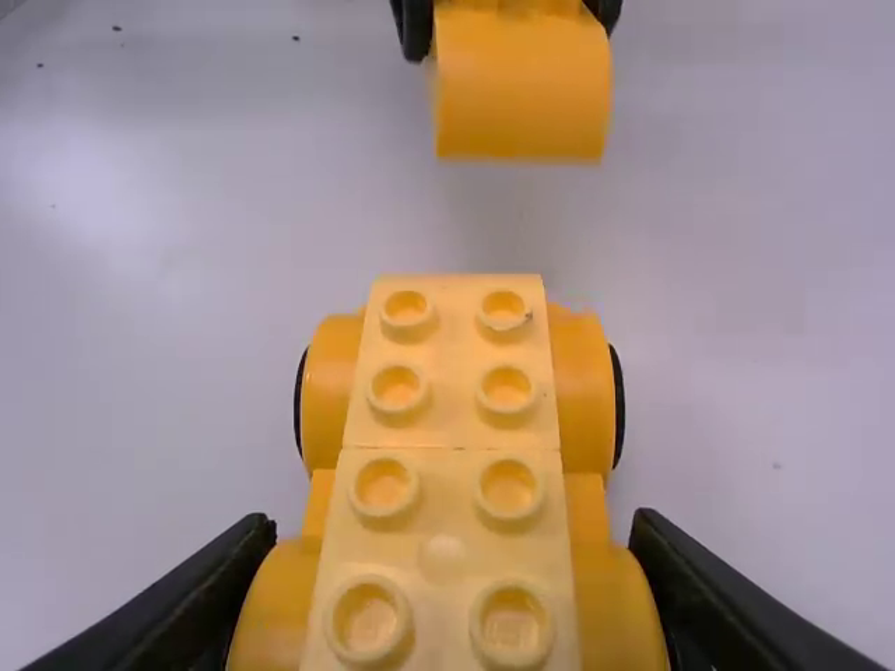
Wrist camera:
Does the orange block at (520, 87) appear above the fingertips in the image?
Yep
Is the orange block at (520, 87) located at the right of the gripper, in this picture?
Yep
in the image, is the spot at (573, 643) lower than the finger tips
Yep
